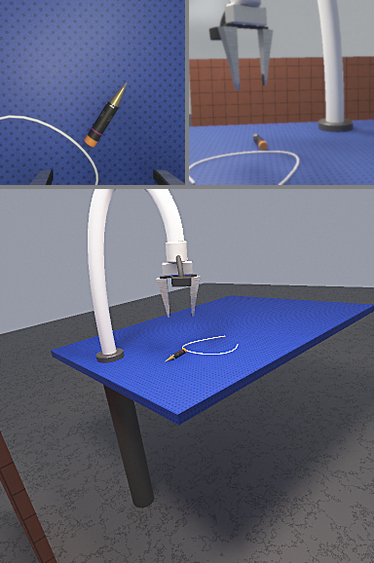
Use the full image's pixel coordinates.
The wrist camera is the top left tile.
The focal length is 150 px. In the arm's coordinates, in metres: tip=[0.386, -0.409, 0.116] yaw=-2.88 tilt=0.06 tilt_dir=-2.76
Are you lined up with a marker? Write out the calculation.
Marker: at (104, 118)
Going straight down, the gripper lands at: (85, 124)
Error right in the picture: about 0.024 m
Error up in the picture: about 0.011 m
Picture right, in the arm's axes = (cos(yaw), sin(yaw)) = (cos(-2.88), sin(-2.88)) = (-0.966, -0.259)
Picture up, in the arm's axes = (-sin(yaw), cos(yaw)) = (0.259, -0.966)
Move = error right * picture right + error up * picture up = 0.024 * (-0.966, -0.259) + 0.011 * (0.259, -0.966) = (-0.020, -0.017) m
New position = tip + move = (0.386, -0.409) + (-0.020, -0.017) = (0.366, -0.426) m
Distance to move = sqrt((-0.020)^2 + (-0.017)^2) = 0.026 m
Lined up (within 0.02 m)? 0.026 >= 0.02, so no
